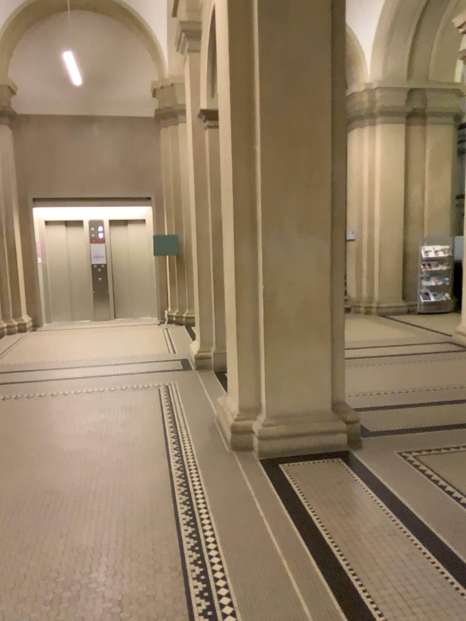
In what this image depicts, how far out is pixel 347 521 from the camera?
2.94 meters

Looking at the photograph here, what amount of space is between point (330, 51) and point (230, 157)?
1036 mm

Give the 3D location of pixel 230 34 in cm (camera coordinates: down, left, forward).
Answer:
(-201, 1, 381)

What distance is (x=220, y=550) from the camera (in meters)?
2.69

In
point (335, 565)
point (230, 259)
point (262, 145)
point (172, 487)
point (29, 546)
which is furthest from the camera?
point (230, 259)

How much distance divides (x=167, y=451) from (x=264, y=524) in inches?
49.7

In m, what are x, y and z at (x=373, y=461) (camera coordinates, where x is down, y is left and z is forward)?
(1.15, -1.04, 3.73)

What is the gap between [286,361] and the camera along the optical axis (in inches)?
154

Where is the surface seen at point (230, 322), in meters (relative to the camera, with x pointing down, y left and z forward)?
(0.15, 0.01, 4.11)

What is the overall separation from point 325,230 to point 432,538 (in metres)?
2.16

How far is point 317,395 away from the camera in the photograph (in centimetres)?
402

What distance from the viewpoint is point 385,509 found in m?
3.06

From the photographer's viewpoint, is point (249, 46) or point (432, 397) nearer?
point (249, 46)

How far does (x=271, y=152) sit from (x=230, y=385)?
1.85m

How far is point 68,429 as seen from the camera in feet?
14.7

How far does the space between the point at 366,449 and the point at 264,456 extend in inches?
31.6

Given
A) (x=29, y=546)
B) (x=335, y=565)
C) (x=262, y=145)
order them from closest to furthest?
(x=335, y=565)
(x=29, y=546)
(x=262, y=145)

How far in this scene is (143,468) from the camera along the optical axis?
3707mm

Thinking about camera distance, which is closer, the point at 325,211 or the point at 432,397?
the point at 325,211

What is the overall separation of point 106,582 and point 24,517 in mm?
882

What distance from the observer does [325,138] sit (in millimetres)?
3750

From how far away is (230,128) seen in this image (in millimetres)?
3908

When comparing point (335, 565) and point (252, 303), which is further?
point (252, 303)
